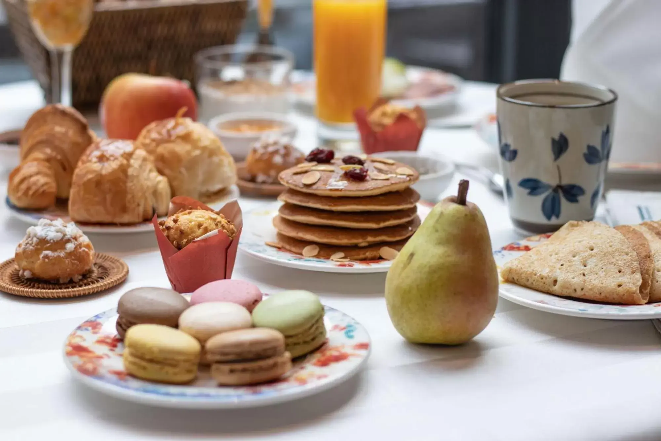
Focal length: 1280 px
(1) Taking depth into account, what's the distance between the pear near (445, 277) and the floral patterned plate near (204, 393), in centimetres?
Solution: 16.7 centimetres
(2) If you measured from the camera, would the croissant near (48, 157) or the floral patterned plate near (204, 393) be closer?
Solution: the floral patterned plate
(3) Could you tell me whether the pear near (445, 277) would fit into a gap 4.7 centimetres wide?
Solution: no
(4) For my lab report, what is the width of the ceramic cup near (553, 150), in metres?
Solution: 0.085 metres
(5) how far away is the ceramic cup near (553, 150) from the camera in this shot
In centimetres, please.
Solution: 97.9 centimetres
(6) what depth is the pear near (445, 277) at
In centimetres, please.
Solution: 77.9 centimetres
